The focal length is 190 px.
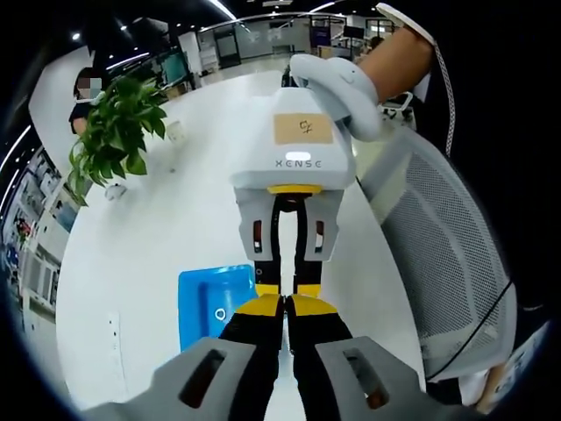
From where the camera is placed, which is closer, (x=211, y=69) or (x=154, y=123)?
(x=154, y=123)

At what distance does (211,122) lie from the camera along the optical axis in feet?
2.140

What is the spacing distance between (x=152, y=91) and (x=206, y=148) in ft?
0.878

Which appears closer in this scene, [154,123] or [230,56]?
[154,123]

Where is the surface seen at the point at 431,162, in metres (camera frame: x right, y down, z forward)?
(0.248, -0.082, 0.232)

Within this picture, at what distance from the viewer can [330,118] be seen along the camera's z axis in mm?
75

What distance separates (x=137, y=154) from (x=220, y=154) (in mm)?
244

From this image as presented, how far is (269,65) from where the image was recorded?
385.7 centimetres

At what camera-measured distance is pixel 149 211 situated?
0.398m

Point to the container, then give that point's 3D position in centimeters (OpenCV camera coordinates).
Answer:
(197,303), at (-14.1, 14.9, 25.1)

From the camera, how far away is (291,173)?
0.249 feet

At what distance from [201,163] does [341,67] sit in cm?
50.1

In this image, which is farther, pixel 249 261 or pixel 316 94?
pixel 249 261

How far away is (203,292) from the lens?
0.269 m

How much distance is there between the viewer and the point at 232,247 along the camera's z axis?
0.320 m

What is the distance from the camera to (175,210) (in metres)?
0.388

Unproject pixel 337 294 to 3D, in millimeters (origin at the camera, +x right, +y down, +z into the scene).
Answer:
(81, 127, 254)

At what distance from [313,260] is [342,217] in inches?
8.10
